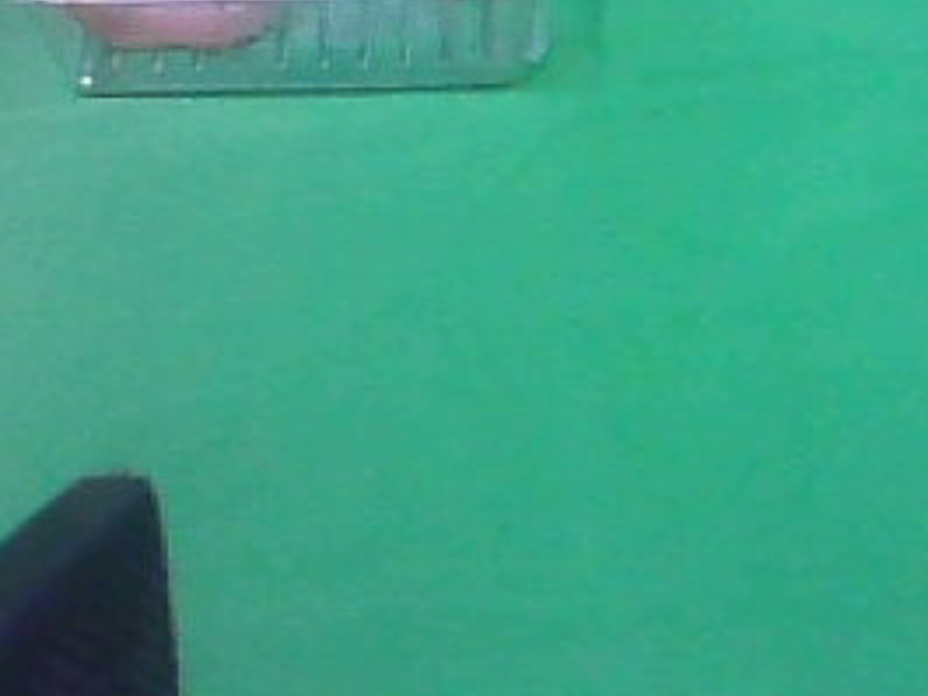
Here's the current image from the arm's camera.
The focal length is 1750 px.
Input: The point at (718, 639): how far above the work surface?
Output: 0 millimetres
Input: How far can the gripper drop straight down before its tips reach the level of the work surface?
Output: 235 millimetres
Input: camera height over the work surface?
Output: 347 millimetres
